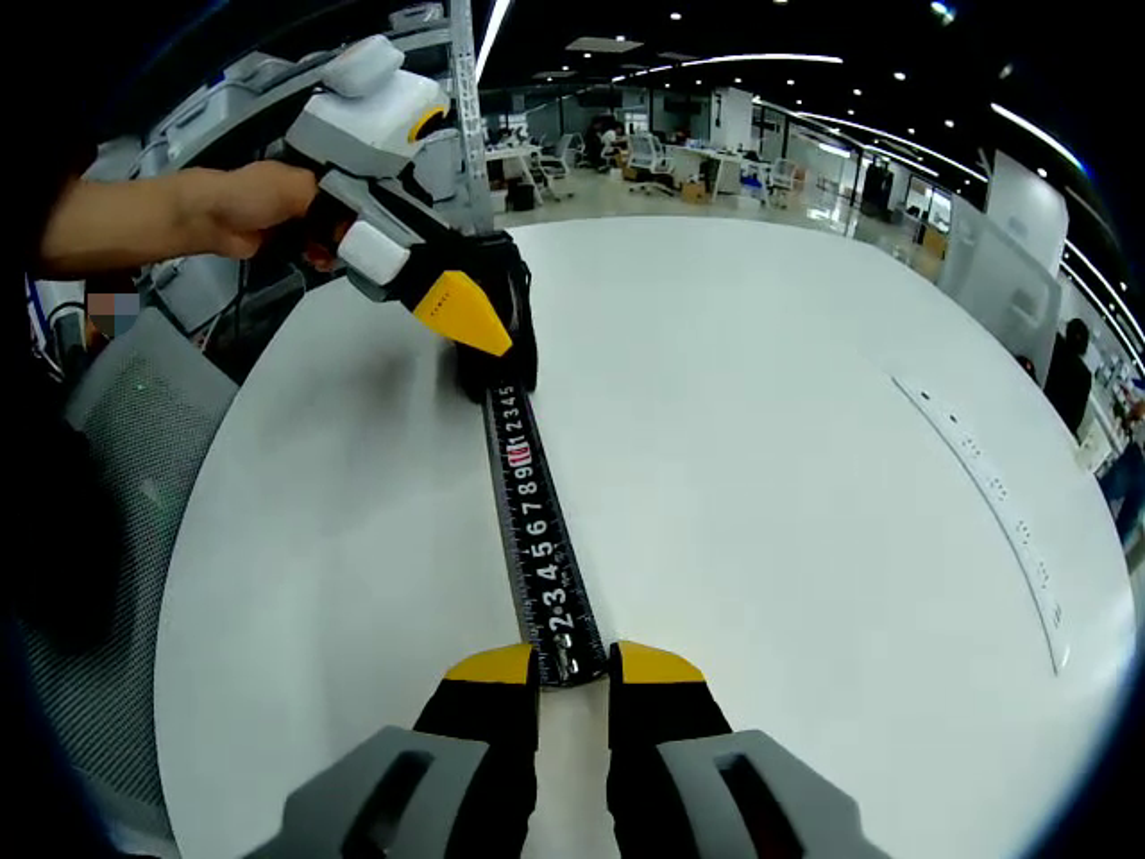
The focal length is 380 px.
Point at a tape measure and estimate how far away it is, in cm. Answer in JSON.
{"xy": [555, 612], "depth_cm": 11.4}
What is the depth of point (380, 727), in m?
0.104
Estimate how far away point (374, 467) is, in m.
0.192
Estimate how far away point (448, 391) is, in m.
0.233
